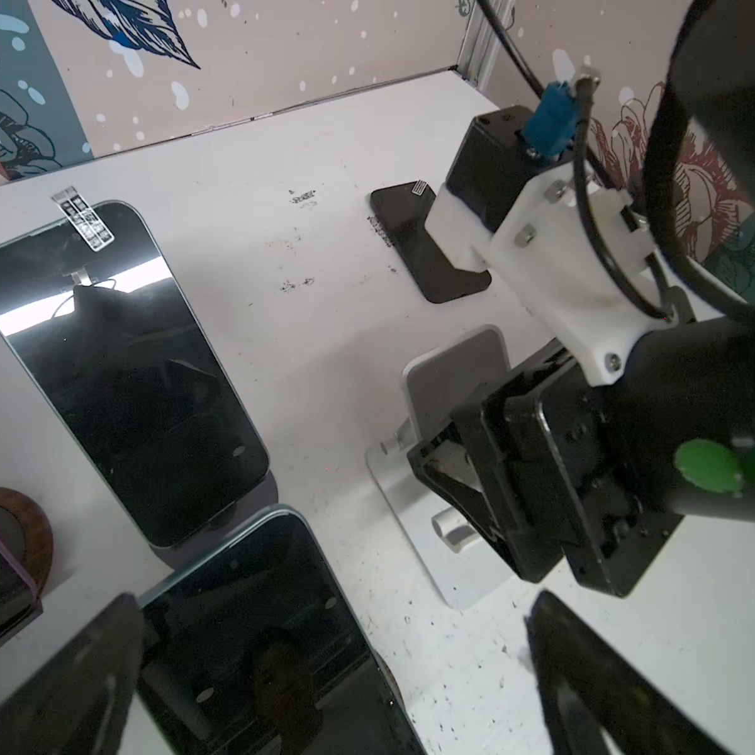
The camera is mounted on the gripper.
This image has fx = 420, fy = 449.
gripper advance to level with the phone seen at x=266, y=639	31 mm.
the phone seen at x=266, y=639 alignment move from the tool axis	23 mm to the left, 59 mm down.
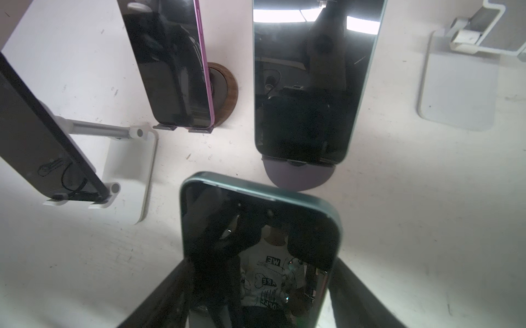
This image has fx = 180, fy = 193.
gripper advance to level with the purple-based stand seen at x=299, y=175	118 mm.
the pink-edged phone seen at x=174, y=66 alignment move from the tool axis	84 mm to the left, 86 mm up.
